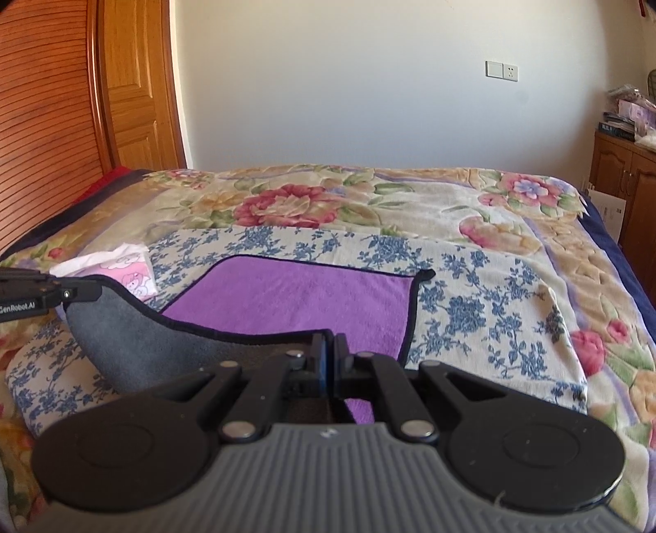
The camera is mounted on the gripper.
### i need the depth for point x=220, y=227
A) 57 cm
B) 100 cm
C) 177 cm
A)

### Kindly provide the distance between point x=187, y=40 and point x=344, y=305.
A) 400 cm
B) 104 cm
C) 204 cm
C)

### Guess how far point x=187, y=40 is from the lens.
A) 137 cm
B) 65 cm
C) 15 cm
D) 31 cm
A)

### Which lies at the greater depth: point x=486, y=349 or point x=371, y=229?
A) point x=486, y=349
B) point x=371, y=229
B)

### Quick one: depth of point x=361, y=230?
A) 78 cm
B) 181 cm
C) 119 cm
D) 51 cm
D)

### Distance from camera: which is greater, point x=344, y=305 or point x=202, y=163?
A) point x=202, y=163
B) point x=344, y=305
A)

